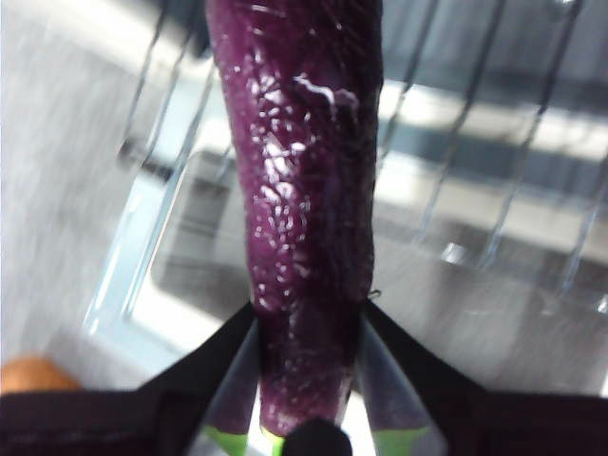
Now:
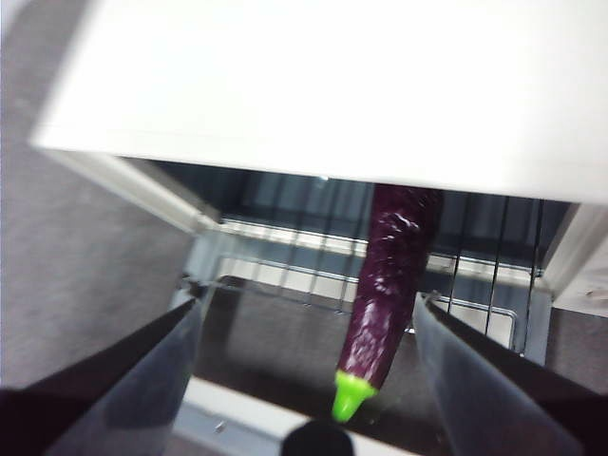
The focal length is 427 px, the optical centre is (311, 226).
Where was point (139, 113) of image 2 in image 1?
out of view
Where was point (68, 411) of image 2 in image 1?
on the gripper
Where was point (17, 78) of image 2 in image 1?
out of view
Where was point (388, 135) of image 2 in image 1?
out of view
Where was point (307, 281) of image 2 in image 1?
hidden
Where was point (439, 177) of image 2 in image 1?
out of view
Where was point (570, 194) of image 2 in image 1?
out of view
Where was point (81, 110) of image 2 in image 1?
out of view
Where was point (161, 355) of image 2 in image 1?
on the gripper
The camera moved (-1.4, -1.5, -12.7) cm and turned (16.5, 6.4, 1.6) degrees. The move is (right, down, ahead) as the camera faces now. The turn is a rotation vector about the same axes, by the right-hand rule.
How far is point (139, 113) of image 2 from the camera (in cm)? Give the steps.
In image 1: out of view, so can't triangulate
Depth ≈ 22.9 cm
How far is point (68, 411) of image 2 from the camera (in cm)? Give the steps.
In image 1: it moves with the camera, so can't triangulate
Depth ≈ 6.8 cm
